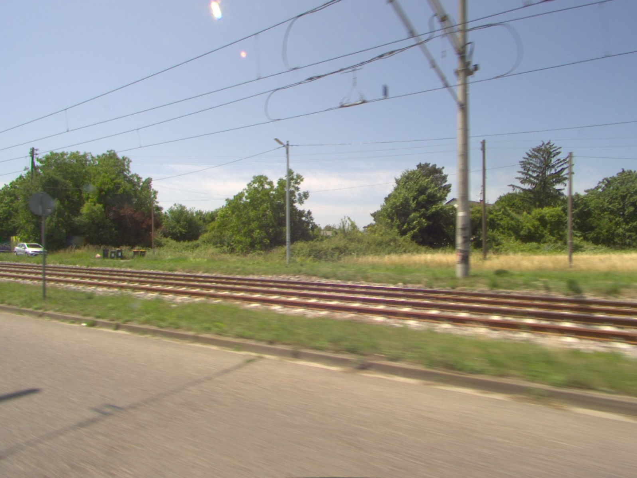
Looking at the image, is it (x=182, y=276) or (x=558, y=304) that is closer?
(x=558, y=304)

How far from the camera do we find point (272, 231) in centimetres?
3748

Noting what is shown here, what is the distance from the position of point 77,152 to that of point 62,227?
1336 centimetres

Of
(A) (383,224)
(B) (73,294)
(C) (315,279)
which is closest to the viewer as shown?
(B) (73,294)

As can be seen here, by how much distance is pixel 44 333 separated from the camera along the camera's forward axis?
722 centimetres

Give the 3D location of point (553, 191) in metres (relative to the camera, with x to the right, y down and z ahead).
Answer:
(45.56, -8.75, 74.37)

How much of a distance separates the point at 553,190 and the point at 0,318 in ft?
278

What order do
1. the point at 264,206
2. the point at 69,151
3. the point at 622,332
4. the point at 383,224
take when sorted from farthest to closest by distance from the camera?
the point at 69,151
the point at 383,224
the point at 264,206
the point at 622,332

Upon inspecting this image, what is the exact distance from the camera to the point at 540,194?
251ft

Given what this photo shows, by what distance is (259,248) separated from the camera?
39.2m

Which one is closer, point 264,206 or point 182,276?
point 182,276

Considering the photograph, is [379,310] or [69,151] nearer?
[379,310]

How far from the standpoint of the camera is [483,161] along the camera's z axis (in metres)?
30.1

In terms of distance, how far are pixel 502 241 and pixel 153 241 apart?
150 ft

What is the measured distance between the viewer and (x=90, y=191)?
48.9m

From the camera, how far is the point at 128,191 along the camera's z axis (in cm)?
5041

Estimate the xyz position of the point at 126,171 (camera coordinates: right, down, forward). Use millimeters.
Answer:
(-26139, -8774, 54365)

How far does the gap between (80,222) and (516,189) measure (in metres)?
74.0

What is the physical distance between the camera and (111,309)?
8431 mm

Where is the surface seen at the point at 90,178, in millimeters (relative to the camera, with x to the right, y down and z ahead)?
(-29115, -7383, 51261)

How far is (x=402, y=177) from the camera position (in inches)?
1941

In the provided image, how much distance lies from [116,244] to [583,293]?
160 feet

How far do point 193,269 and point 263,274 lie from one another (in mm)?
4486
